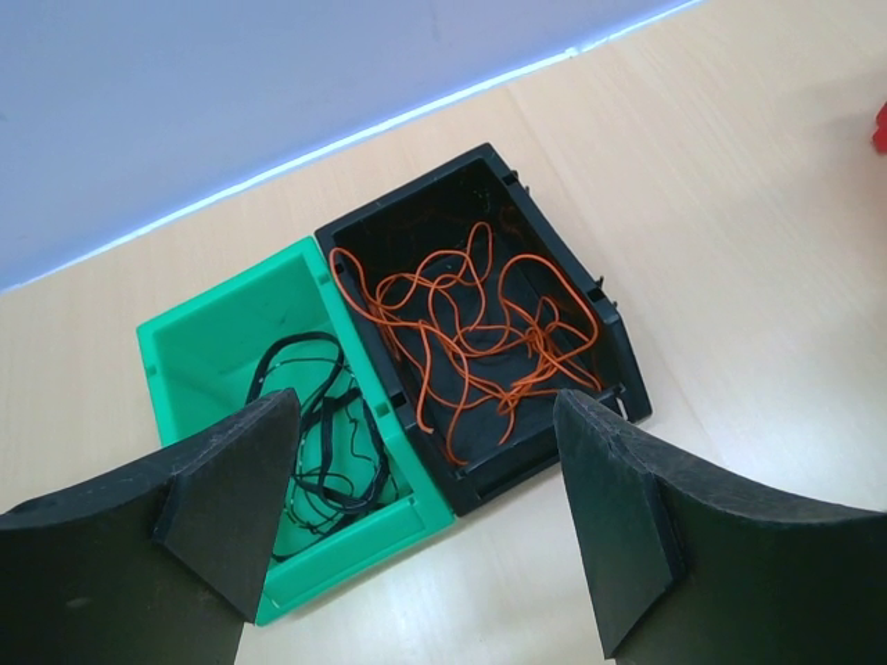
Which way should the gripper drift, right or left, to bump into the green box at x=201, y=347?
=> left
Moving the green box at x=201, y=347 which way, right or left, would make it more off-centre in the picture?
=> left
